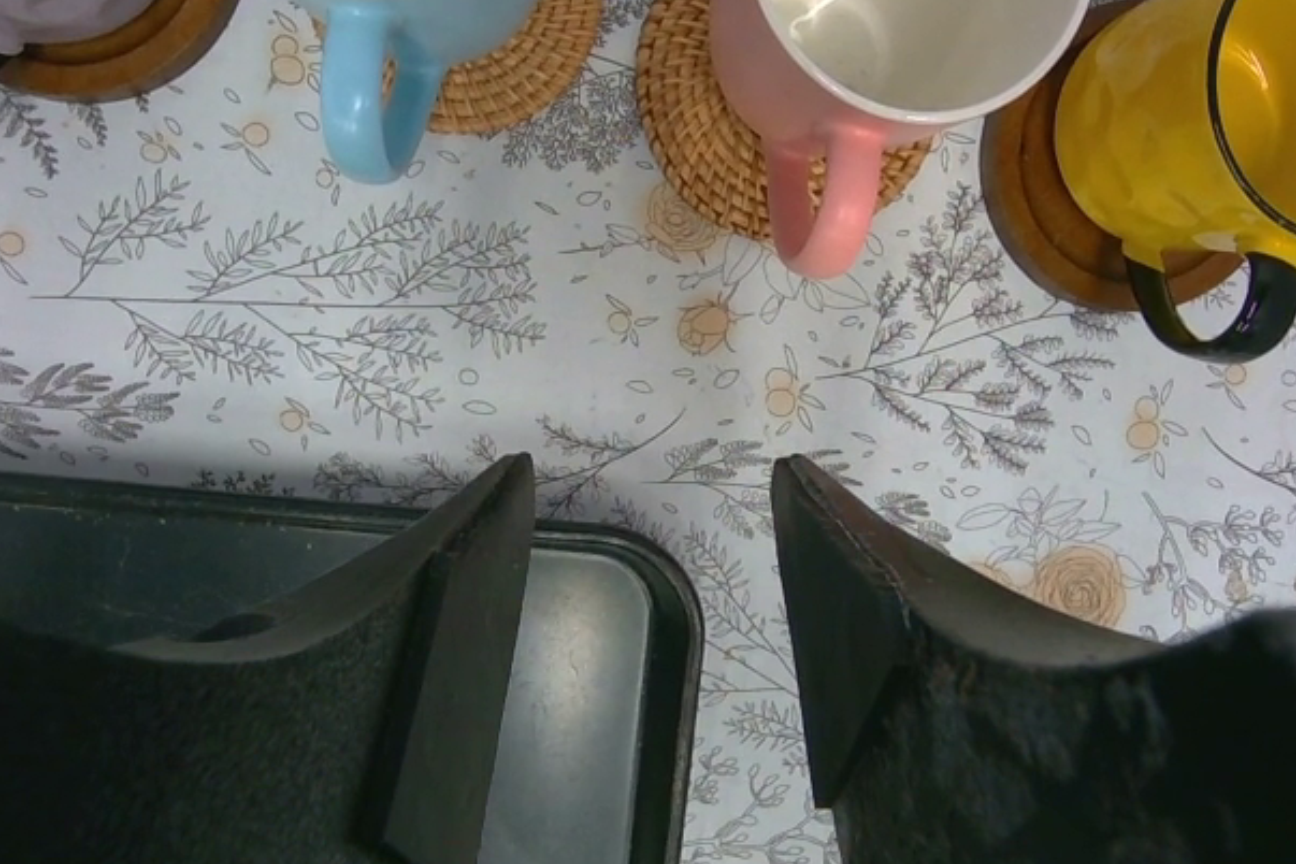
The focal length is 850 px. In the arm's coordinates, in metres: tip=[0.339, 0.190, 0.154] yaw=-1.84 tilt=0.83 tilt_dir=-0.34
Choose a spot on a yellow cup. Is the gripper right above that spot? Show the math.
Yellow cup: at (1196, 117)
Spot straight below the gripper: (627, 401)
Gap right in the picture ~ 0.143 m
Gap up in the picture ~ 0.079 m
Picture right, in the arm's axes = (cos(yaw), sin(yaw)) = (cos(-1.84), sin(-1.84)) = (-0.266, -0.964)
Picture up, in the arm's axes = (-sin(yaw), cos(yaw)) = (0.964, -0.266)
Move = gap right * picture right + gap up * picture up = 0.143 * (-0.266, -0.964) + 0.079 * (0.964, -0.266) = (0.038, -0.159) m
New position = tip + move = (0.339, 0.190) + (0.038, -0.159) = (0.377, 0.031) m
Length of the move = sqrt(0.038**2 + (-0.159)**2) = 0.163 m
Lined up (within 0.02 m)? 0.163 >= 0.02, so no
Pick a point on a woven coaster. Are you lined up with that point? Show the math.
Woven coaster: at (493, 91)
Spot straight below the gripper: (627, 401)
Gap right in the picture ~ -0.044 m
Gap up in the picture ~ 0.105 m
Picture right, in the arm's axes = (cos(yaw), sin(yaw)) = (cos(-1.84), sin(-1.84)) = (-0.266, -0.964)
Picture up, in the arm's axes = (-sin(yaw), cos(yaw)) = (0.964, -0.266)
Move = gap right * picture right + gap up * picture up = -0.044 * (-0.266, -0.964) + 0.105 * (0.964, -0.266) = (0.113, 0.014) m
New position = tip + move = (0.339, 0.190) + (0.113, 0.014) = (0.452, 0.204) m
Length of the move = sqrt(0.113**2 + 0.014**2) = 0.114 m
Lined up (within 0.02 m)? 0.114 >= 0.02, so no
